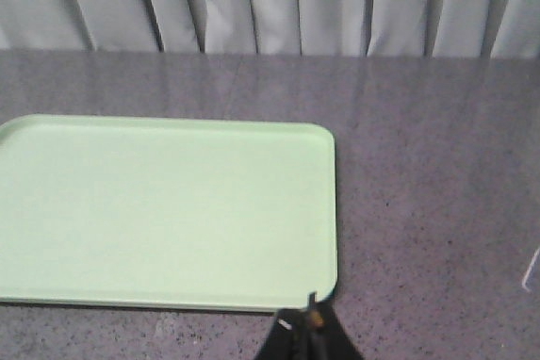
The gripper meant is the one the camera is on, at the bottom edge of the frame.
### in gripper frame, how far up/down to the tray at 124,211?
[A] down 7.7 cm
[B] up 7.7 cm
A

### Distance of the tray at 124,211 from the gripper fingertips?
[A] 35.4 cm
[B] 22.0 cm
A

